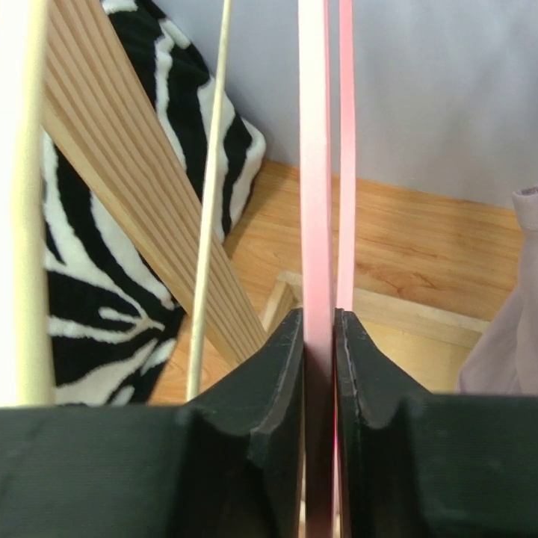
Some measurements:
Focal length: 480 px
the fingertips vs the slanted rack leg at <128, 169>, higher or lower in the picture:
Lower.
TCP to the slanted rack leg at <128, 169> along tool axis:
9.9cm.
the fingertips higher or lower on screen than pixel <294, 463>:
Higher.
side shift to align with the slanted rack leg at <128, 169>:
9.1cm to the left.
